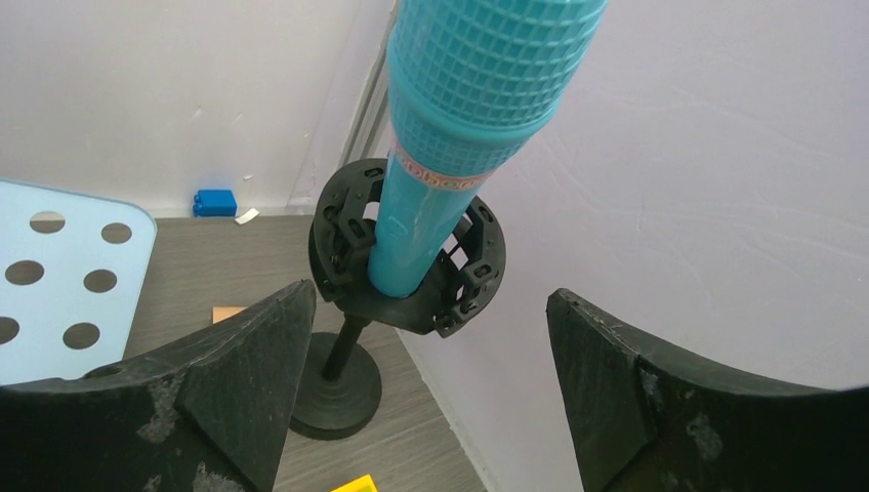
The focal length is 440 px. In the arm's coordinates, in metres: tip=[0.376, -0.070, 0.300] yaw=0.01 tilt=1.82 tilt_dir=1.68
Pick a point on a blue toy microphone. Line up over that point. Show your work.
Blue toy microphone: pixel (484, 55)
Where the gripper would land: (427, 297)
Offset right in the image ≈ -0.019 m (measured parallel to the ground, though from here the point appears right of the landing spot)
Offset up in the image ≈ -0.019 m (measured parallel to the ground, though from here the point appears above the landing spot)
Image right, in the arm's axes = (cos(yaw), sin(yaw)) = (cos(0.01), sin(0.01)) = (1.000, 0.010)
Image up, in the arm's axes = (-sin(yaw), cos(yaw)) = (-0.010, 1.000)
Move = offset right × image right + offset up × image up = -0.019 × (1.000, 0.010) + (-0.019) × (-0.010, 1.000) = (-0.019, -0.019) m
Goal = tip + move = (0.376, -0.070) + (-0.019, -0.019) = (0.357, -0.089) m
Length of the move = √((-0.019)² + (-0.019)²) = 0.027 m
Lined up before the move (within 0.02 m)? 0.027 ≥ 0.02, so no
